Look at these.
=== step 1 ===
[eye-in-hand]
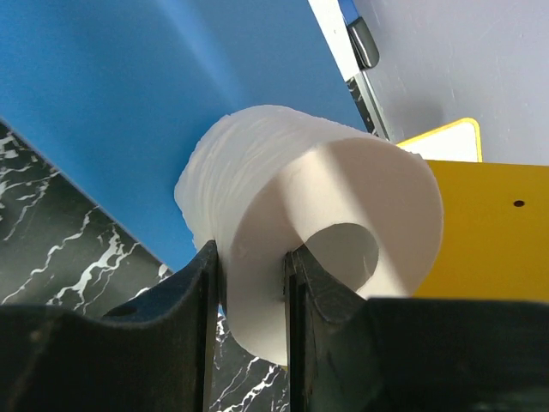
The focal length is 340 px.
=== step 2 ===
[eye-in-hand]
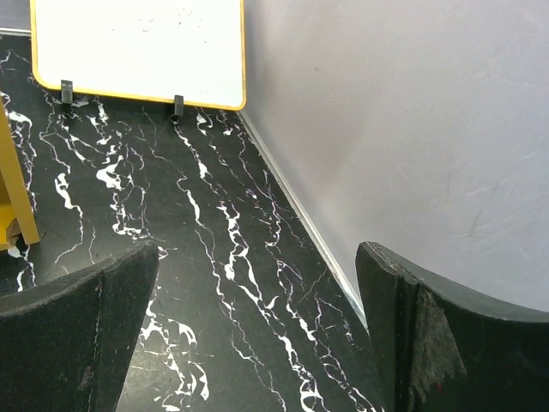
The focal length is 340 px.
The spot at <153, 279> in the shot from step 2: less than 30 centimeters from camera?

Yes

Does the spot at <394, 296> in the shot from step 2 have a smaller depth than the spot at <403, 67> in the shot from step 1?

Yes

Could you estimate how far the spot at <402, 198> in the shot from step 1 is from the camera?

13.6 centimeters

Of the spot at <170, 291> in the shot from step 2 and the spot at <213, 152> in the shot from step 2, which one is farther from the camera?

The spot at <213, 152> in the shot from step 2

